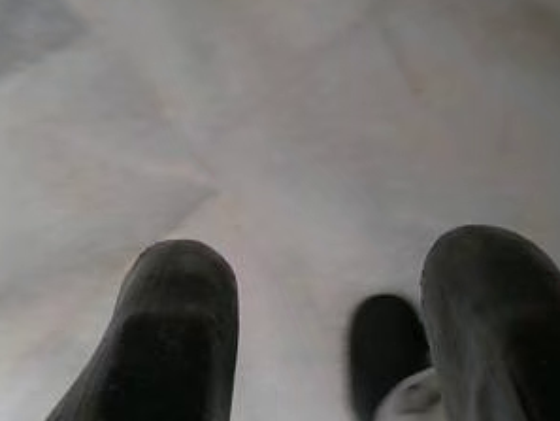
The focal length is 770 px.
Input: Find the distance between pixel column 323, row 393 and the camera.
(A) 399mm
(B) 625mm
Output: (B)
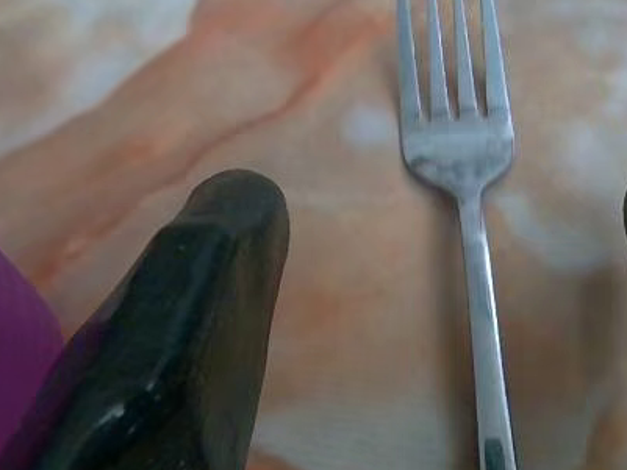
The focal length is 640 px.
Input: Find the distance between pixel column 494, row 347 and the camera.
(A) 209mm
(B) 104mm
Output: (B)
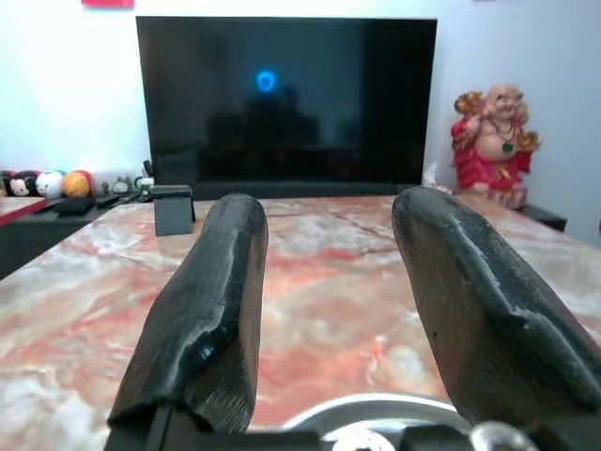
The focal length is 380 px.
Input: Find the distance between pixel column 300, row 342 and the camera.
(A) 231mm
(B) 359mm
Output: (B)
